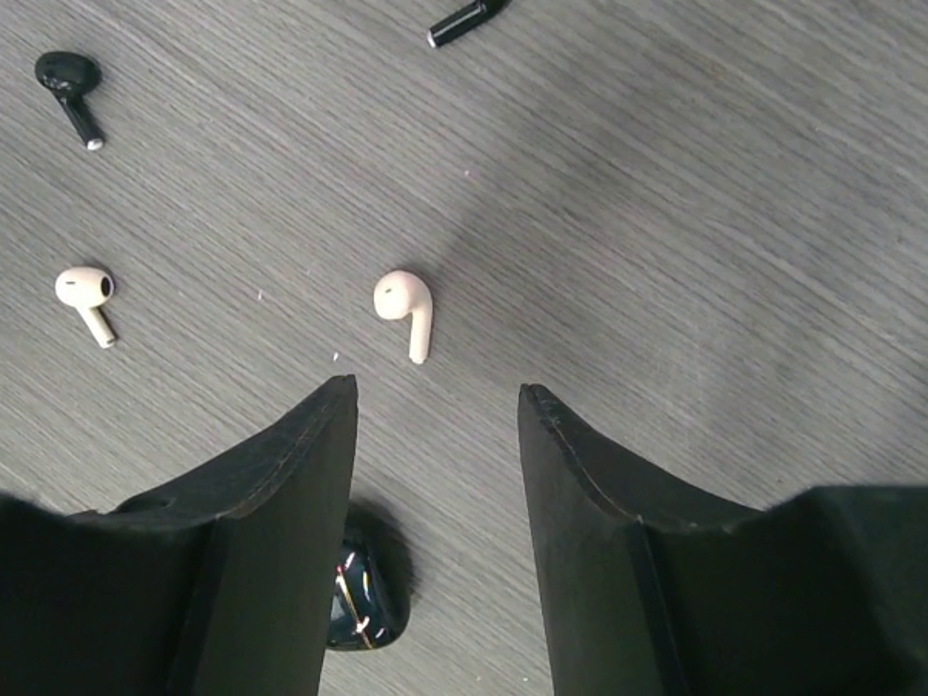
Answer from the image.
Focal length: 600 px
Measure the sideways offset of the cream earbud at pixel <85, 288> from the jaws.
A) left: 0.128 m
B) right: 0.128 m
A) left: 0.128 m
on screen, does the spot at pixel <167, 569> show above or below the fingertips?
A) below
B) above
A) below
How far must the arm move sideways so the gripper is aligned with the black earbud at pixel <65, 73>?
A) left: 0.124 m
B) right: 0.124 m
A) left: 0.124 m
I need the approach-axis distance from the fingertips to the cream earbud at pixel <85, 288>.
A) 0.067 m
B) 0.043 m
A) 0.067 m
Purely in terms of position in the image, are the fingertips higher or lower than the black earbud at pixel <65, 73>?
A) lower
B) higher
A) lower
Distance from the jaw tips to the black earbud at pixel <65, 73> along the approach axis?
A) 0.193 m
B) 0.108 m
B) 0.108 m
